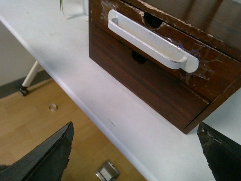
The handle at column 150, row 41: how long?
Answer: 18.5 cm
